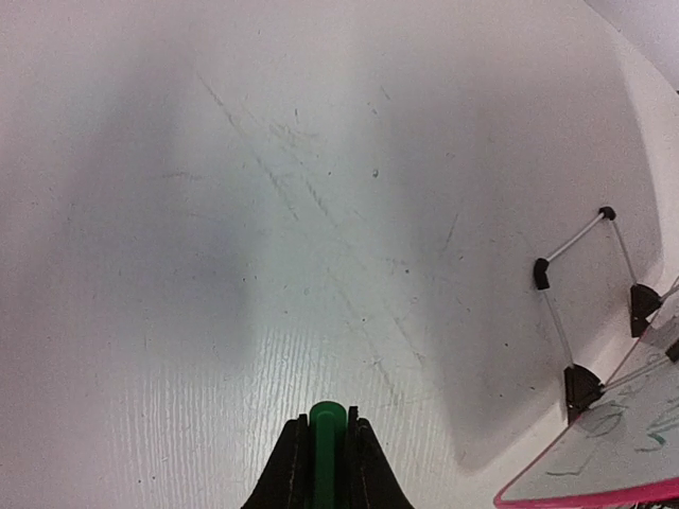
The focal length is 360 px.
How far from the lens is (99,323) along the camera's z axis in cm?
16.8

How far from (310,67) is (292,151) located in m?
0.062

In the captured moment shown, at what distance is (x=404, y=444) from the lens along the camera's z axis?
0.216 m

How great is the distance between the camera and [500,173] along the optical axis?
10.21 inches

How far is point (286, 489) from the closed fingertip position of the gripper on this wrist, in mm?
35

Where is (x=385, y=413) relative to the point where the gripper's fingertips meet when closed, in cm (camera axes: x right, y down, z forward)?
(3.5, 5.4, 12.0)

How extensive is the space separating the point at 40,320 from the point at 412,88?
285mm

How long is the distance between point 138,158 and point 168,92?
0.045 m

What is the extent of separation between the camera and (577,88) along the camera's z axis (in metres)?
0.315

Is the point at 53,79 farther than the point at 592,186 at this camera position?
No

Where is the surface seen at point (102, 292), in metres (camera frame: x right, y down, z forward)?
(-0.125, 0.024, 0.170)

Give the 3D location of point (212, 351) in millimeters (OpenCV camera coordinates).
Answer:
(-65, 57, 186)

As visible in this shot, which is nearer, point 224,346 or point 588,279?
point 224,346

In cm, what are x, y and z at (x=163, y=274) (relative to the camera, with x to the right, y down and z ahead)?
(-9.1, 1.4, 18.2)

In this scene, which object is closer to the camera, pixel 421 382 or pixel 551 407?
pixel 421 382

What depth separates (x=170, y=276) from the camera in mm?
183

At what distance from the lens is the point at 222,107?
0.199 m

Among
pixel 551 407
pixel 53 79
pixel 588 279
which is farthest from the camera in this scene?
pixel 588 279

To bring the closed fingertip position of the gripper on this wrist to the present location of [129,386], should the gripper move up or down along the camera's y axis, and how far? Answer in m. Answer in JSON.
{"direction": "down", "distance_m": 0.025}

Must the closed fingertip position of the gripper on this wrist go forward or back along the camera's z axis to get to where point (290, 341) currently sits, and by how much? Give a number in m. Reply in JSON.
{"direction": "forward", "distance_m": 0.107}

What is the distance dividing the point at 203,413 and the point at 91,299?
0.089 metres

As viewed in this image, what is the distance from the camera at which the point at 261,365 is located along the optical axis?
0.636ft

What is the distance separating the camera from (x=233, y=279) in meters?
0.194

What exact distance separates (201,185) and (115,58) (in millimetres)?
107

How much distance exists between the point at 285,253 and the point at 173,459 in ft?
0.461

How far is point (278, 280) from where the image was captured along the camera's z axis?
20.1 centimetres

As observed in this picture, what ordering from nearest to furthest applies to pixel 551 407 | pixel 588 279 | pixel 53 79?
pixel 53 79 → pixel 551 407 → pixel 588 279
